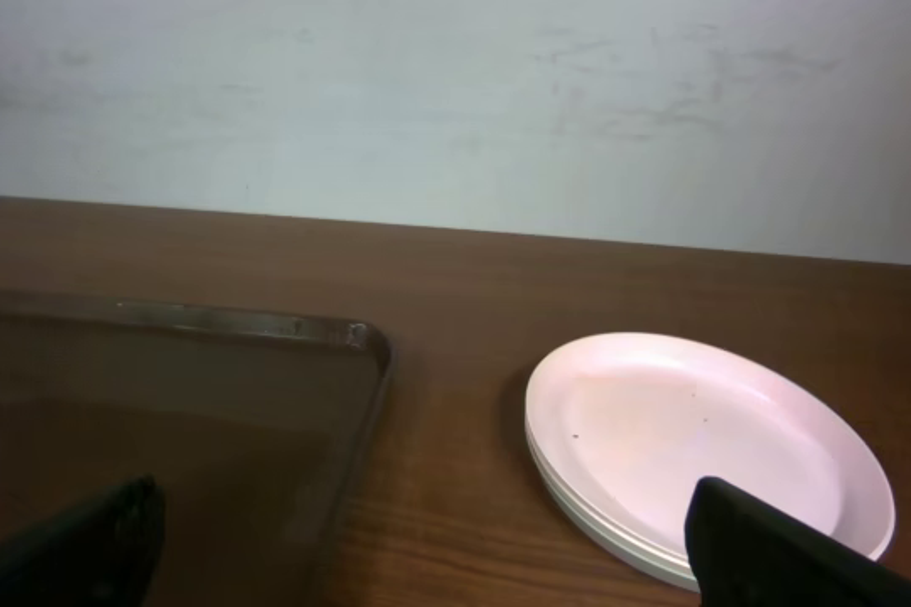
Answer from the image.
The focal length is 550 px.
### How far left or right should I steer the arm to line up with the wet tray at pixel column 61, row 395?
The left/right gap between the gripper fingers and the wet tray at pixel column 61, row 395 measures 24.9 centimeters to the left.

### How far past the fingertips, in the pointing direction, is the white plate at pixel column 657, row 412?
Counting only the direction the gripper points, the white plate at pixel column 657, row 412 is ahead of the jaw tips by 21.7 centimeters.

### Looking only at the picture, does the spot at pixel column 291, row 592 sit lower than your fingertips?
Yes.

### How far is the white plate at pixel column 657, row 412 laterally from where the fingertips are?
To line the gripper up with the white plate at pixel column 657, row 412, it needs to move 14.8 centimeters to the right.

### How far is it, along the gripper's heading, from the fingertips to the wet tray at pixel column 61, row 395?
Looking down the gripper's axis, the fingertips are behind the wet tray at pixel column 61, row 395 by 23.8 centimeters.

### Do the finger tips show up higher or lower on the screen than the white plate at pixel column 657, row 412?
In the shot, the finger tips appear lower than the white plate at pixel column 657, row 412.

